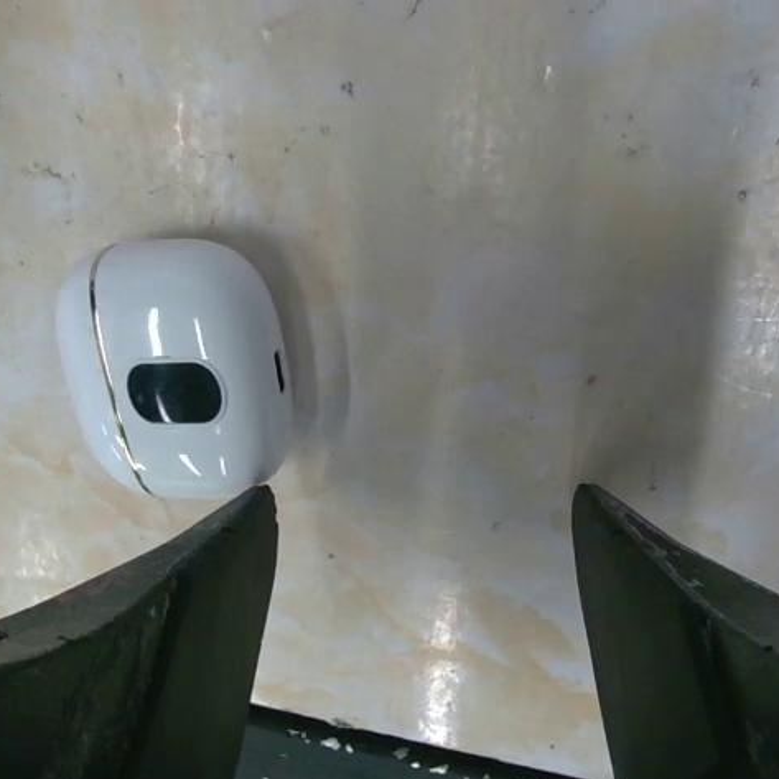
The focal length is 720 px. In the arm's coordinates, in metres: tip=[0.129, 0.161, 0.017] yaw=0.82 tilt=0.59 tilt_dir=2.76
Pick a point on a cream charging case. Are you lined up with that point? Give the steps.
Cream charging case: pixel (168, 330)
Going straight down, the gripper lands at: (434, 480)
Error right in the picture ≈ -0.044 m
Error up in the picture ≈ 0.037 m
Picture right, in the arm's axes = (cos(yaw), sin(yaw)) = (cos(0.82), sin(0.82)) = (0.682, 0.731)
Picture up, in the arm's axes = (-sin(yaw), cos(yaw)) = (-0.731, 0.682)
Move = error right × picture right + error up × picture up = -0.044 × (0.682, 0.731) + 0.037 × (-0.731, 0.682) = (-0.057, -0.007) m
New position = tip + move = (0.129, 0.161) + (-0.057, -0.007) = (0.072, 0.154) m
Length of the move = √((-0.057)² + (-0.007)²) = 0.057 m
Lined up (within 0.02 m)? 0.057 ≥ 0.02, so no
